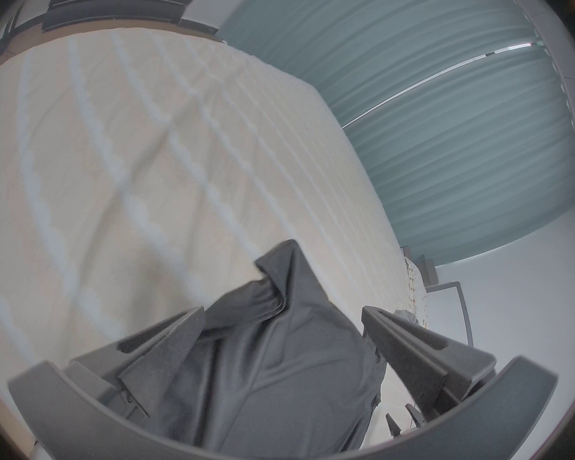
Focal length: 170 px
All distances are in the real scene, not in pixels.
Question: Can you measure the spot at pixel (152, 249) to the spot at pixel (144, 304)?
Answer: 4.6 cm.

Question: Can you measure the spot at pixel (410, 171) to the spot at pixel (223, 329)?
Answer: 159.4 cm.

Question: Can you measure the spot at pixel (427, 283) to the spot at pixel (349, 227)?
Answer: 159.4 cm.

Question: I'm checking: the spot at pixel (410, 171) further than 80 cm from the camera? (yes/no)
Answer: Yes.

